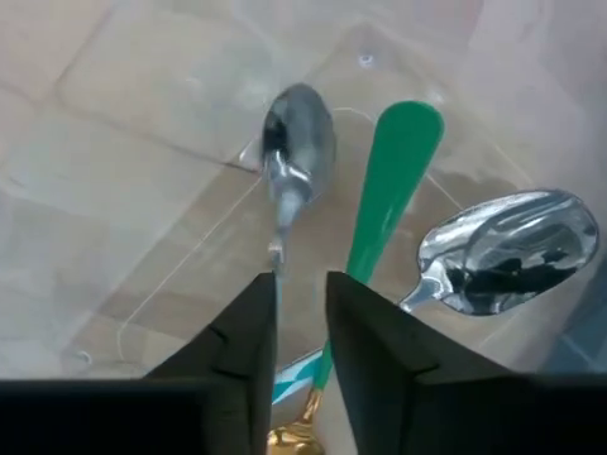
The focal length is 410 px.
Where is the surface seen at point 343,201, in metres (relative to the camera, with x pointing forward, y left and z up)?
(0.170, -0.016, 0.011)

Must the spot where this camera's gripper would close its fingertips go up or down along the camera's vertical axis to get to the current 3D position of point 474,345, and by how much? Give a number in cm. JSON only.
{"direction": "down", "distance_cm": 3.4}

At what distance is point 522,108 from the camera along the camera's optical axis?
0.164 m

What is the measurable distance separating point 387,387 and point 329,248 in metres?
0.103

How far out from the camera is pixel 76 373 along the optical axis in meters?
0.191

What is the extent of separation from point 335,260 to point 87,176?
110mm

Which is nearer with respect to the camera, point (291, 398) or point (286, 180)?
point (286, 180)

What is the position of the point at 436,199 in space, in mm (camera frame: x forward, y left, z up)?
(171, -53, 12)

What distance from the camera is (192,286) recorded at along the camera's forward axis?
0.179m

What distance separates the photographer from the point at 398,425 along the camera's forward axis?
2.75 inches

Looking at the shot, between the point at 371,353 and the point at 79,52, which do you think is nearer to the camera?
the point at 371,353

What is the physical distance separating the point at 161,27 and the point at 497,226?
14.4cm

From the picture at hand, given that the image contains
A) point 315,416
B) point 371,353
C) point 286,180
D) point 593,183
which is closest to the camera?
point 371,353

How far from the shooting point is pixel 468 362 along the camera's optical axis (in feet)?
0.213

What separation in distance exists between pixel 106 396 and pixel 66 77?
0.162 meters

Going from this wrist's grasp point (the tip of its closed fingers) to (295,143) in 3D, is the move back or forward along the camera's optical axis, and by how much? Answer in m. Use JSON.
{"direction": "forward", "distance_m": 0.039}

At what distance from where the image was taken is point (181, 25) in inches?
6.00

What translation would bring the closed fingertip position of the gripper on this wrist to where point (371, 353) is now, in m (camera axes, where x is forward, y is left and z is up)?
(-0.029, -0.011, -0.006)

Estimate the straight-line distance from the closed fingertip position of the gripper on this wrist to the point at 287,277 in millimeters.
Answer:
69

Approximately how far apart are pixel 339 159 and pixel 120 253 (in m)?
0.102

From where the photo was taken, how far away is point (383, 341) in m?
0.074

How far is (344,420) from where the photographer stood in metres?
0.199

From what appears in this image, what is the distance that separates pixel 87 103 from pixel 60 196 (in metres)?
0.042

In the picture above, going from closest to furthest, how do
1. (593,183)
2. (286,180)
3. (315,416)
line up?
(286,180), (593,183), (315,416)

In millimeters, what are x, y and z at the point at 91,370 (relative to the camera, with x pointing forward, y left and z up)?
(191, 103, -70)

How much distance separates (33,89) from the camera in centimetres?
15.6

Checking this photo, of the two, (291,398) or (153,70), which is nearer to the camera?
(153,70)
